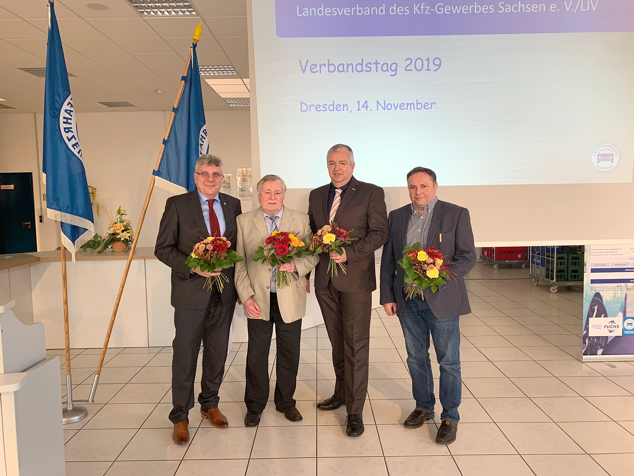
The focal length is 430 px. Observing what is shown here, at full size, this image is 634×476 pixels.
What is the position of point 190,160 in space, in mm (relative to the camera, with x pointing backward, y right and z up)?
(-3715, -1106, 673)

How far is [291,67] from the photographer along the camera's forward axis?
3.52m

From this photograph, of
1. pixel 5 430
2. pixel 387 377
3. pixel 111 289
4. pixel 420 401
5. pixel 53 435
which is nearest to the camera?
pixel 5 430

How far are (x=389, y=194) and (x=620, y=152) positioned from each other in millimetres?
1970

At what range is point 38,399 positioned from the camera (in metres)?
1.68

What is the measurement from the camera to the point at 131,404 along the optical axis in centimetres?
341

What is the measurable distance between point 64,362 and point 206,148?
2.63 m

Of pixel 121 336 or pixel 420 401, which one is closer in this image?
pixel 420 401

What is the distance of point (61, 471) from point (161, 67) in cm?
627

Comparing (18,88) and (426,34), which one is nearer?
(426,34)

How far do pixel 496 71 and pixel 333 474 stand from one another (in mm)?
3256

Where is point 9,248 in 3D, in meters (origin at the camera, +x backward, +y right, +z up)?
(-9.99, -7.22, -0.25)

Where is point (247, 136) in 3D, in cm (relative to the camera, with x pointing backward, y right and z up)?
(-1005, -164, 240)

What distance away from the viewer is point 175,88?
7.97 meters

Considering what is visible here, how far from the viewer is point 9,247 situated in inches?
393

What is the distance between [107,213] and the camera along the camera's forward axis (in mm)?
9078

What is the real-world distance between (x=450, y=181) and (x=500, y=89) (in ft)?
2.81

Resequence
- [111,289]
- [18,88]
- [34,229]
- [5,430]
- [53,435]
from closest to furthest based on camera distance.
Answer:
1. [5,430]
2. [53,435]
3. [111,289]
4. [18,88]
5. [34,229]

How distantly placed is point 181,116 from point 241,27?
2.18m

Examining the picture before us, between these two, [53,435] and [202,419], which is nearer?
[53,435]

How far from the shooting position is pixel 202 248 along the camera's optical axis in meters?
2.51

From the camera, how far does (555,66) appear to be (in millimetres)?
3504

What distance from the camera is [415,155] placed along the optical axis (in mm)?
3551
